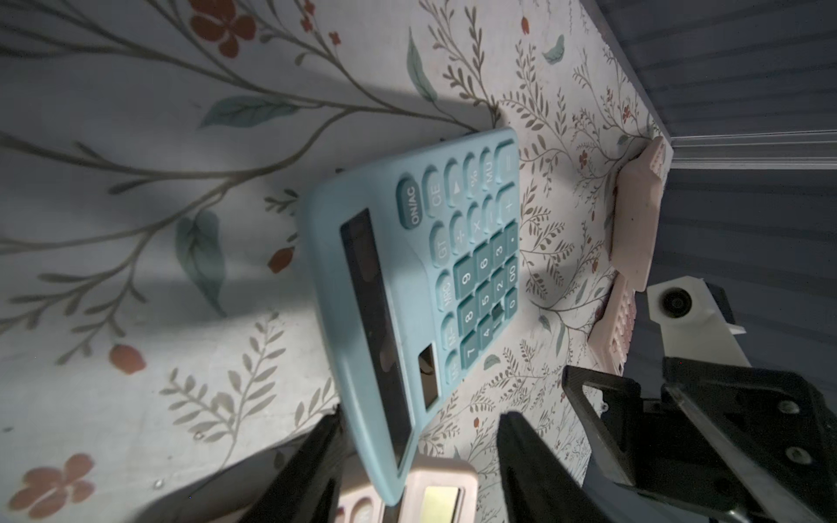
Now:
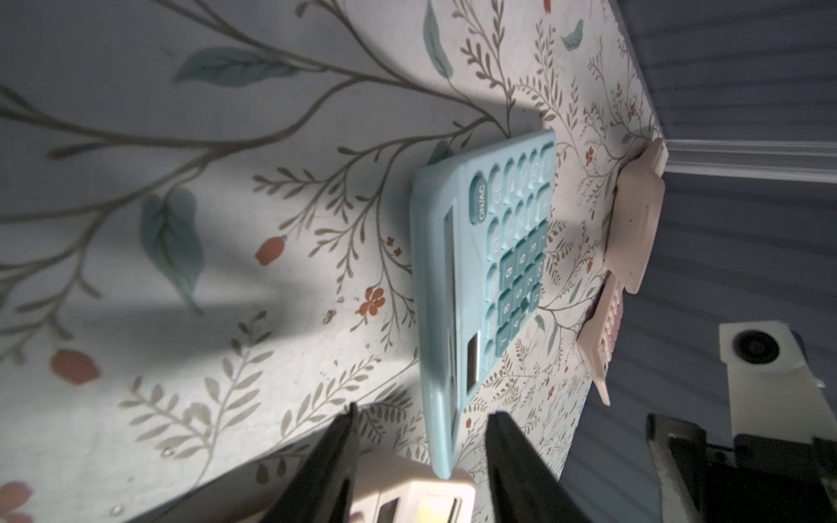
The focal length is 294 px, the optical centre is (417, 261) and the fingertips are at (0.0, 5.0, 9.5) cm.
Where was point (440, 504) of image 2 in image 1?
[445, 494]
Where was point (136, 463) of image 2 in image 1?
[174, 443]
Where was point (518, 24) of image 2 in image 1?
[497, 47]
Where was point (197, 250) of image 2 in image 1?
[220, 261]
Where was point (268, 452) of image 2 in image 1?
[284, 440]
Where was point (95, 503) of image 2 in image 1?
[142, 476]
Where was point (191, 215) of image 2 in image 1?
[215, 232]
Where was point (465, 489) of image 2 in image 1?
[468, 479]
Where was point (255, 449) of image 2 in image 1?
[272, 436]
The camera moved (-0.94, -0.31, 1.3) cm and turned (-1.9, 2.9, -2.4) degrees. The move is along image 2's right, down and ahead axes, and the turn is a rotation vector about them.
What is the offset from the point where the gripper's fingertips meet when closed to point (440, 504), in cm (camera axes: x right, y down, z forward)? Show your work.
In image 1: (445, 494)
Lens distortion: small
Without the rotation = (445, 494) rotated by (1.9, -2.9, 2.4) degrees = (420, 479)
Shift in y = 479 - 504 = -25 px
Pixels from centre = 479 - 261 = 218 px
Depth = (focal length · move down - pixels from centre · move ahead) / shift = (294 · (-0.31) - 218 · 1.3) / (-25) = (-91.14 - 283.4) / (-25) = -374.54 / (-25) = 15.0 cm
Right of the camera ≈ 1.2 cm
Down from the camera ≈ 11.7 cm
Offset = (right, down, depth) - fingertips = (1.2, 11.7, 15.0) - (0.0, 5.0, 9.5) = (1.2, 6.7, 5.5) cm
If I closed now, would that point be between the fingertips? no
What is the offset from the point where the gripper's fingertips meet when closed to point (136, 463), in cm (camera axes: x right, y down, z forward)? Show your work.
In image 1: (174, 443)
Lens distortion: small
Without the rotation = (174, 443) rotated by (1.9, -2.9, 2.4) degrees = (145, 427)
Shift in y = 427 - 463 = -36 px
Pixels from centre = 427 - 261 = 166 px
Depth = (focal length · move down - pixels from centre · move ahead) / shift = (294 · (-0.31) - 166 · 1.3) / (-36) = (-91.14 - 215.8) / (-36) = -306.94 / (-36) = 8.5 cm
Right of the camera ≈ -8.2 cm
Down from the camera ≈ 5.5 cm
Offset = (right, down, depth) - fingertips = (-8.2, 5.5, 8.5) - (0.0, 5.0, 9.5) = (-8.2, 0.5, -1.0) cm
If I closed now, would that point be between the fingertips? no
